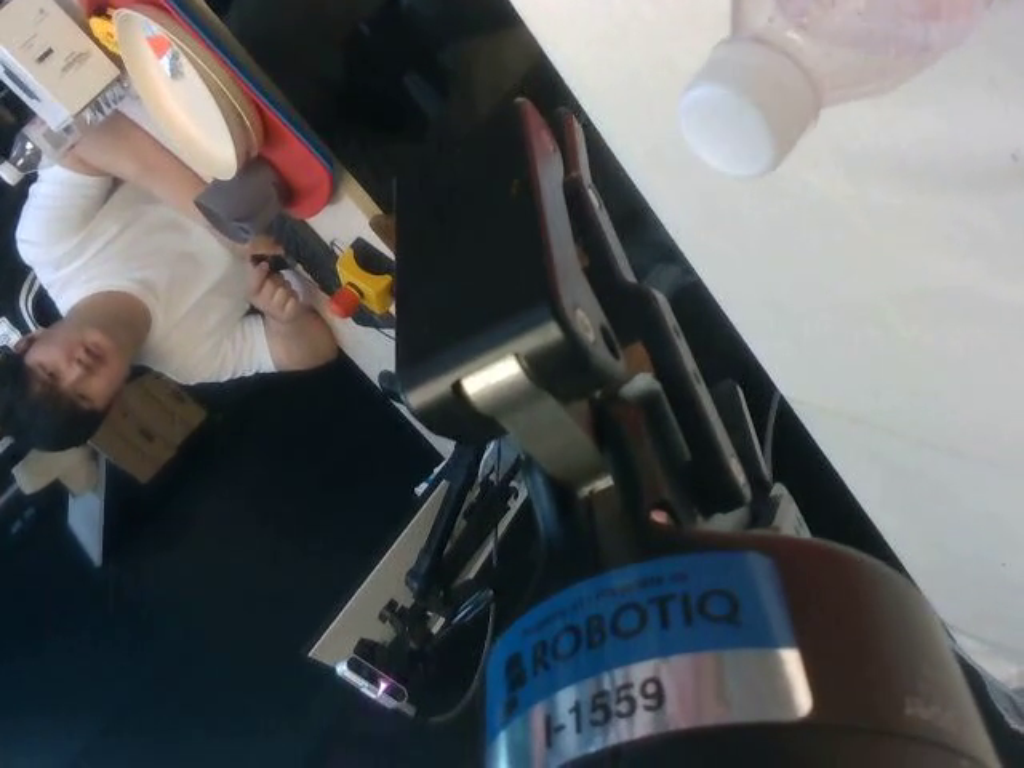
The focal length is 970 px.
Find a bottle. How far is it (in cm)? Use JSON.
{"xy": [797, 56], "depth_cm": 25.8}
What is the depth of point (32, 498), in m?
3.624
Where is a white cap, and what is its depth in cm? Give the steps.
Position in the image: (752, 103)
Opposite edges: (701, 71), (792, 146)
Span in pixels = √((792 - 701)² + (146 - 71)²) = 118 px
Actual span ≈ 3.1 cm
Distance = focal length · actual span / span in pixels = 970 · 3.1 / 118 = 25.5 cm
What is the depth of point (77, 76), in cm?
129.5
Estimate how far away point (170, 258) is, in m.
1.862
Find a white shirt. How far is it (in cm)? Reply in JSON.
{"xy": [93, 236], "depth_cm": 178.7}
